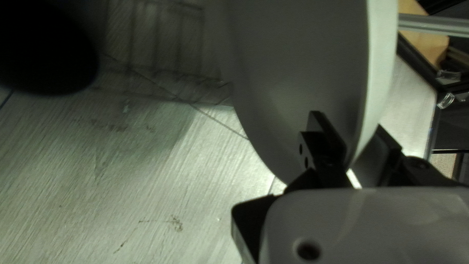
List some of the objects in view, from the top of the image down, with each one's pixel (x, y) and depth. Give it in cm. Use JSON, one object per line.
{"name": "black round object", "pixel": [42, 51], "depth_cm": 25.8}
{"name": "clear plastic piece", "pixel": [444, 77], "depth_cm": 53.4}
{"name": "clear plastic piece", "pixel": [449, 97], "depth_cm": 55.6}

